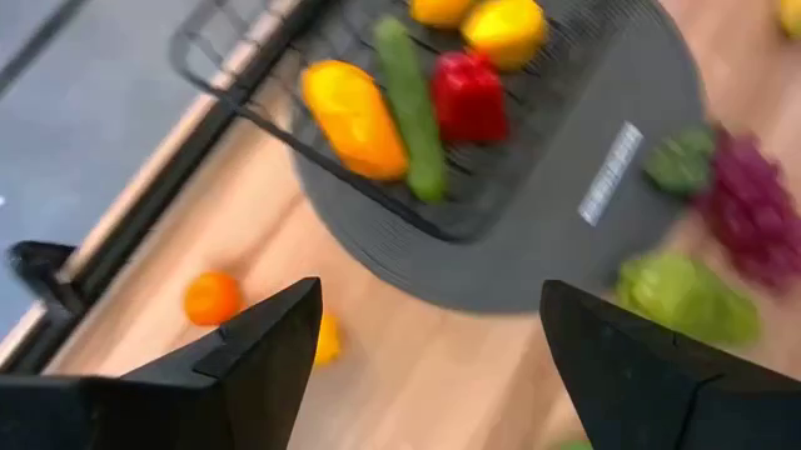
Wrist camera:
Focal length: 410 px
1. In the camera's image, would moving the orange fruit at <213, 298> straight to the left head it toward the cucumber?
No
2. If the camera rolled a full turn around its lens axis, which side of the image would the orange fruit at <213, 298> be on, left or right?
Left
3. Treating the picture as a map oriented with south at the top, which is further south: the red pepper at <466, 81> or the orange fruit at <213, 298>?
The red pepper
